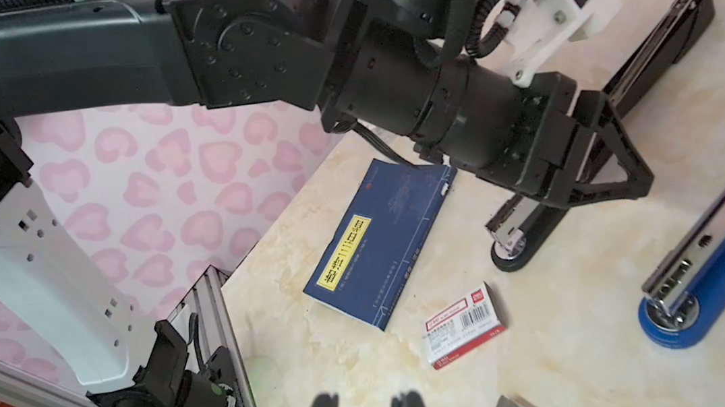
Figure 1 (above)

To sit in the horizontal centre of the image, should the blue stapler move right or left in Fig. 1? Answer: Left
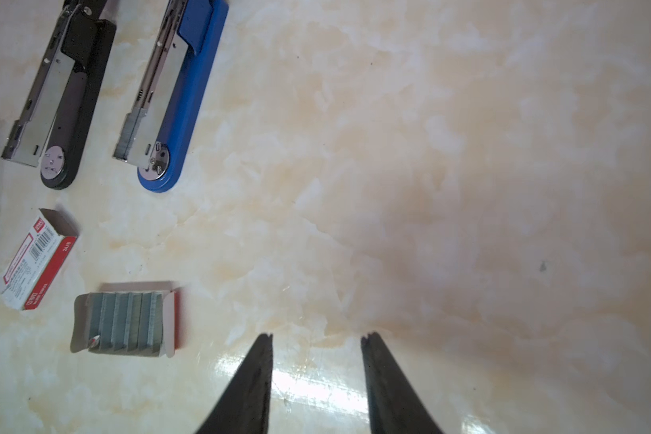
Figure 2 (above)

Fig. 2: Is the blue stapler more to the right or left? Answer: Left
